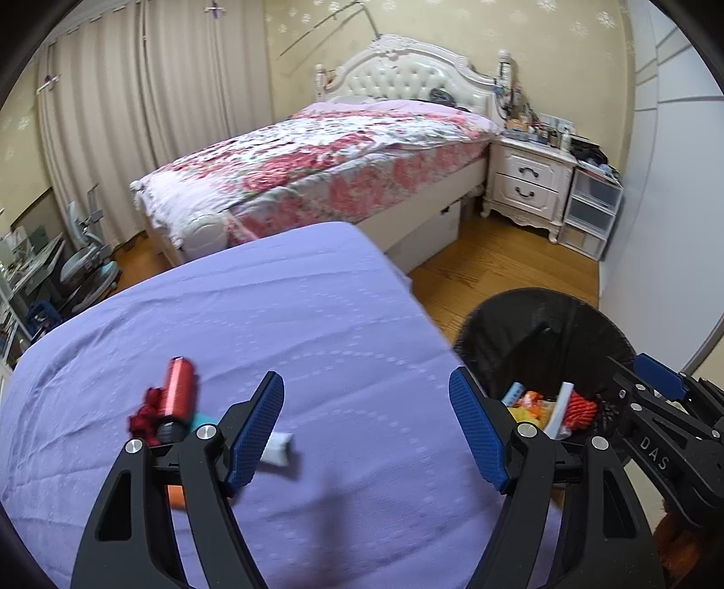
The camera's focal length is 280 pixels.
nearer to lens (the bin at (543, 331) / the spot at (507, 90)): bin at (543, 331)
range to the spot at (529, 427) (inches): 2.8
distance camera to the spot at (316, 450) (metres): 0.146
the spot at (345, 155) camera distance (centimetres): 70.6
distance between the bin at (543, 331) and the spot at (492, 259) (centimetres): 113.6
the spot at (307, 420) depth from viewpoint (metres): 0.160
